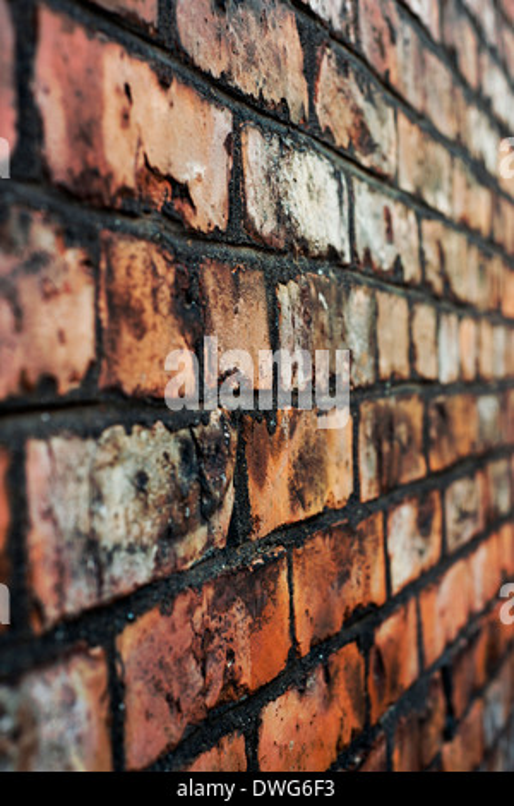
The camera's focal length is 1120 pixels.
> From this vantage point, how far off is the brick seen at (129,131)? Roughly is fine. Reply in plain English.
Roughly 23 in.
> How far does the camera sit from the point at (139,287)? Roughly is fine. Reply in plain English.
23 in from the camera.
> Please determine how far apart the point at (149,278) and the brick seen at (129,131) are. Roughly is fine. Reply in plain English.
Close to 3 in.
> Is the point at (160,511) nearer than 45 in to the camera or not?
Yes.
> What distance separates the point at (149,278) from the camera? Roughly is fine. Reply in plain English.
It's 23 in away.
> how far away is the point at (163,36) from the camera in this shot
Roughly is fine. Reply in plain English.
Maybe 24 in.
